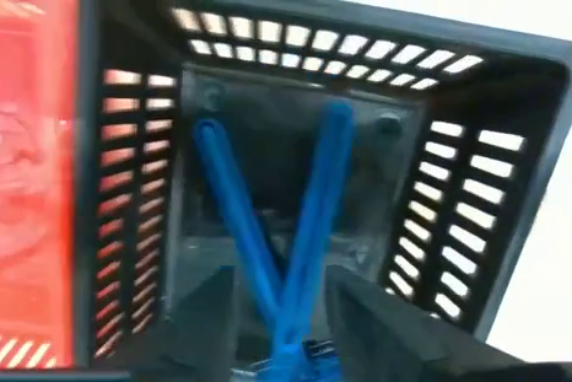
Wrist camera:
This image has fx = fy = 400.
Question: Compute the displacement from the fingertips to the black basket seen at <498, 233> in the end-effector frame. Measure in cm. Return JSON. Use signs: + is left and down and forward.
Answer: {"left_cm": -5.3, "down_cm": -1.7, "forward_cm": -0.2}

